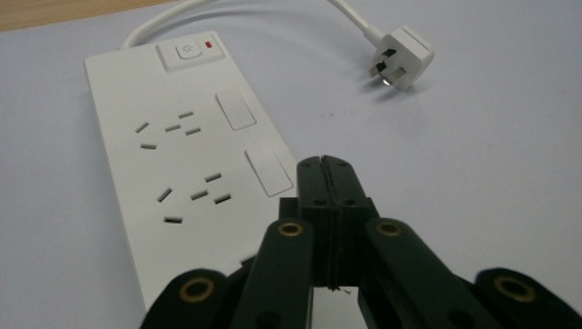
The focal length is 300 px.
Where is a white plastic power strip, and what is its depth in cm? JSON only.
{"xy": [202, 161], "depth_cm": 14.9}
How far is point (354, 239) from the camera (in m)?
0.08
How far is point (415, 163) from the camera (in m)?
0.19
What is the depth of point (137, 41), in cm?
22.3
